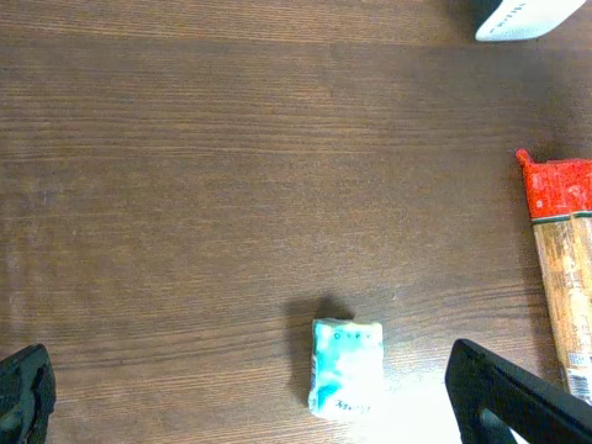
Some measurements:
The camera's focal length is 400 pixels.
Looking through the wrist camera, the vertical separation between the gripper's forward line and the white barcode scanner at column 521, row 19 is 8.1cm up.
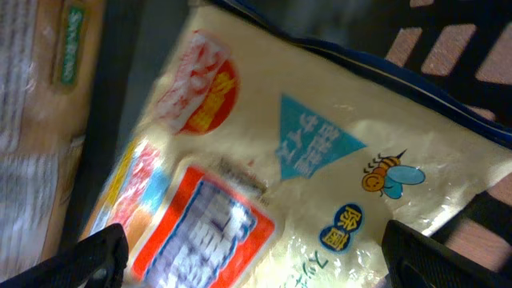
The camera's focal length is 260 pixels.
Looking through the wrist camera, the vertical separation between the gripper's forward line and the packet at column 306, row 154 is 2.7cm up.
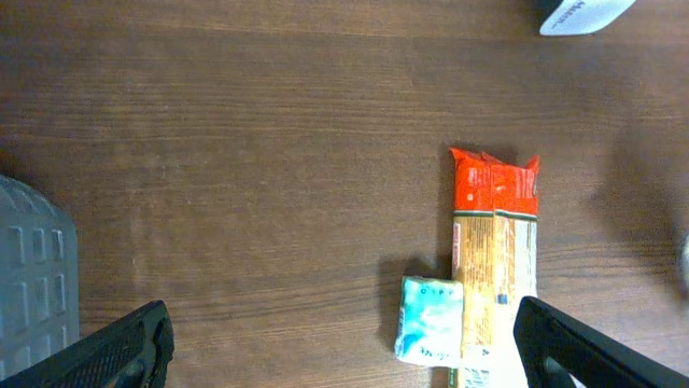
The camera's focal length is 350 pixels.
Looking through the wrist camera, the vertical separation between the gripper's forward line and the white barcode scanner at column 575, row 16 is 8.1cm up.
